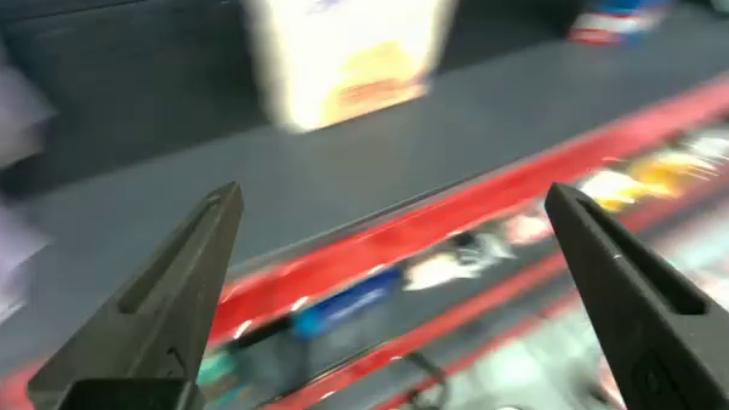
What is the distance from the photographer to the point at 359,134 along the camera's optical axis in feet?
1.211

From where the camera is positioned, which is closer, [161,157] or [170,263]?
[170,263]

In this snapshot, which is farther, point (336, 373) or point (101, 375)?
point (336, 373)

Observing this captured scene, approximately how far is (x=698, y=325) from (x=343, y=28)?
0.282 metres

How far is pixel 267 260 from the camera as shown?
29.1cm

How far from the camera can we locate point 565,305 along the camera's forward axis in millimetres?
1167

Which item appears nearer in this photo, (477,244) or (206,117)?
(206,117)

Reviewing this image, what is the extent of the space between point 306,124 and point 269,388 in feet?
1.570

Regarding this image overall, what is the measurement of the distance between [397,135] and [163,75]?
250 millimetres

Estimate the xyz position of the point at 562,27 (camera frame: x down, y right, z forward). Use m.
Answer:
(-0.226, 0.251, 0.500)

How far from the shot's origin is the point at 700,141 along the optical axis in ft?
3.001

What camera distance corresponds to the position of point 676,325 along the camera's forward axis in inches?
2.81

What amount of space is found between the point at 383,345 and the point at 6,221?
1.814 ft

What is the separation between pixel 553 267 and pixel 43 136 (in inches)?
33.21

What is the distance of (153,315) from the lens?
76mm

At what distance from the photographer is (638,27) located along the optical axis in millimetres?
470

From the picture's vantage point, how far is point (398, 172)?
0.343 m

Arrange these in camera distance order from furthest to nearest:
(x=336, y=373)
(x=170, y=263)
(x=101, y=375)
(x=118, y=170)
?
(x=336, y=373)
(x=118, y=170)
(x=170, y=263)
(x=101, y=375)

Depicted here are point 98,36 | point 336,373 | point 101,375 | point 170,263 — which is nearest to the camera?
point 101,375

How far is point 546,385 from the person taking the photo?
3.718 feet

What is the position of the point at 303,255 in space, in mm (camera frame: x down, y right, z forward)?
(38, -45, 296)

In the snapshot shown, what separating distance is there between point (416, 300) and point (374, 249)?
0.441 m

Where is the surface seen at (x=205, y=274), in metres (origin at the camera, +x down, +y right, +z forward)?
(0.017, -0.039, 0.098)
